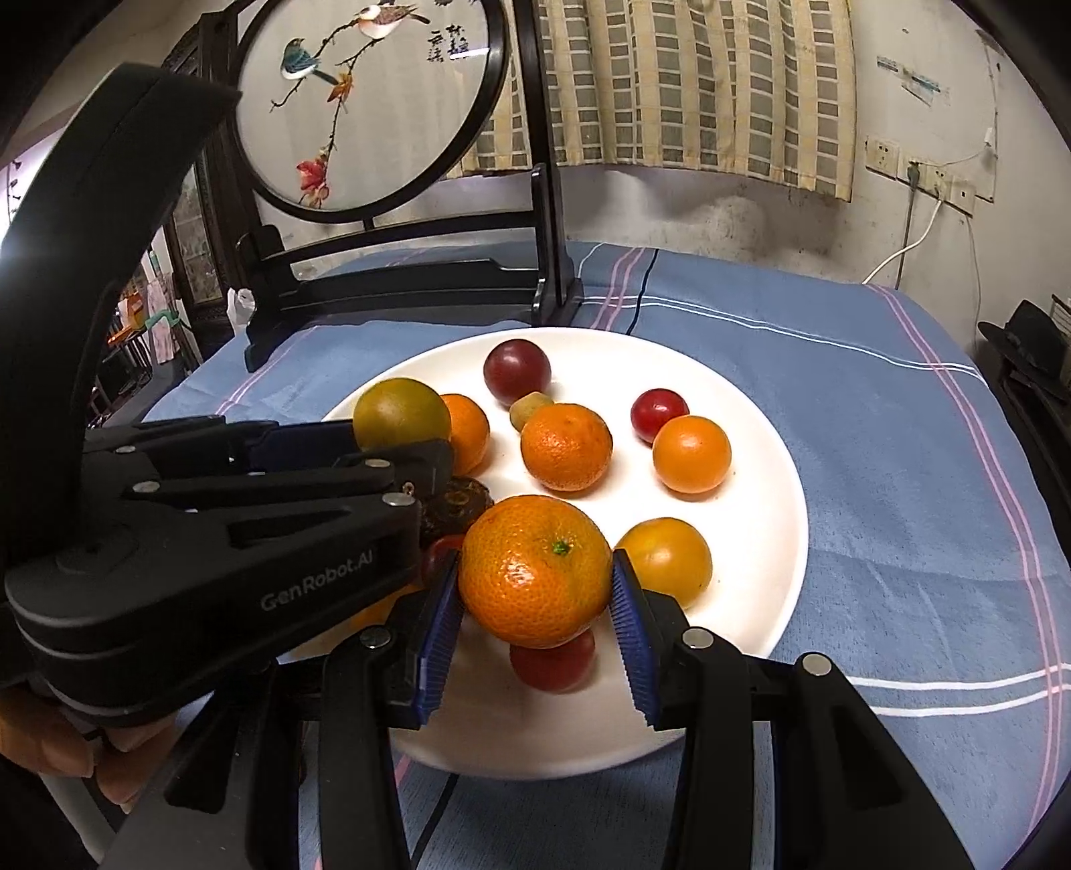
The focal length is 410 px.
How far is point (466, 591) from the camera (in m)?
0.103
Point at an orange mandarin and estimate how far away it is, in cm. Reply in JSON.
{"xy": [536, 573], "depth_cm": 9.7}
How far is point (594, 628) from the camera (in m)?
0.152
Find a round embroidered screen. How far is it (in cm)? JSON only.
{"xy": [402, 268], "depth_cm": 34.1}
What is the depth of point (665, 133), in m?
0.603
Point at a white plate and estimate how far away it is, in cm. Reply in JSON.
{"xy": [764, 536], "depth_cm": 15.8}
